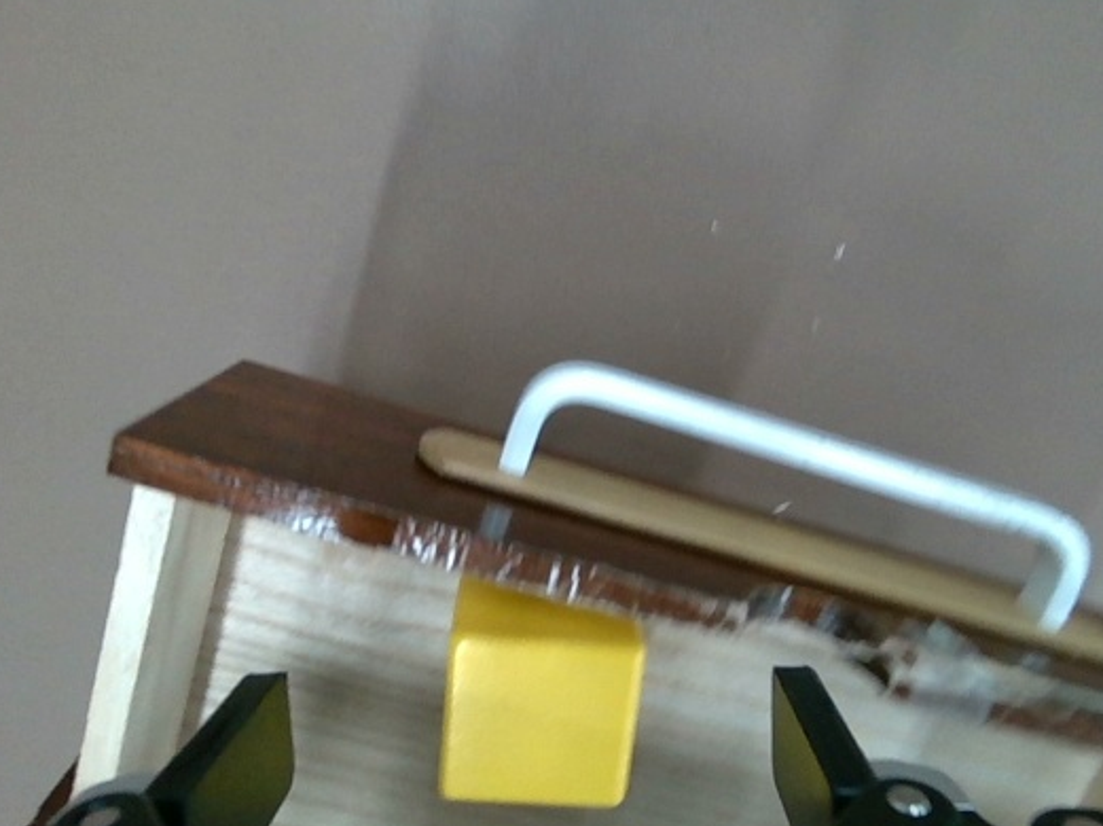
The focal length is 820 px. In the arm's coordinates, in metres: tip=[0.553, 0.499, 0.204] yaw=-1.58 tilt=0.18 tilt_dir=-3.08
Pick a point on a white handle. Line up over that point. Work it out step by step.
White handle: at (619, 392)
Where the gripper would land: (548, 386)
Error right in the image: about 0.022 m
Error up in the image: about 0.043 m
Image right, in the arm's axes = (cos(yaw), sin(yaw)) = (cos(-1.58), sin(-1.58)) = (-0.009, -1.000)
Image up, in the arm's axes = (-sin(yaw), cos(yaw)) = (1.000, -0.009)
Move = error right * image right + error up * image up = 0.022 * (-0.009, -1.000) + 0.043 * (1.000, -0.009) = (0.043, -0.022) m
New position = tip + move = (0.553, 0.499) + (0.043, -0.022) = (0.596, 0.477) m
Distance to move = sqrt(0.043^2 + (-0.022)^2) = 0.048 m
Already lined up (within 0.02 m)? 0.048 >= 0.02, so no
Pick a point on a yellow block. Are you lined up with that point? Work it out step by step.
Yellow block: at (545, 674)
Where the gripper would land: (548, 386)
Error right in the image: about 0.001 m
Error up in the image: about -0.023 m
Image right, in the arm's axes = (cos(yaw), sin(yaw)) = (cos(-1.58), sin(-1.58)) = (-0.009, -1.000)
Image up, in the arm's axes = (-sin(yaw), cos(yaw)) = (1.000, -0.009)
Move = error right * image right + error up * image up = 0.001 * (-0.009, -1.000) + (-0.023) * (1.000, -0.009) = (-0.023, -0.001) m
New position = tip + move = (0.553, 0.499) + (-0.023, -0.001) = (0.530, 0.498) m
Distance to move = sqrt((-0.023)^2 + (-0.001)^2) = 0.023 m
Lined up (within 0.02 m)? 0.023 >= 0.02, so no
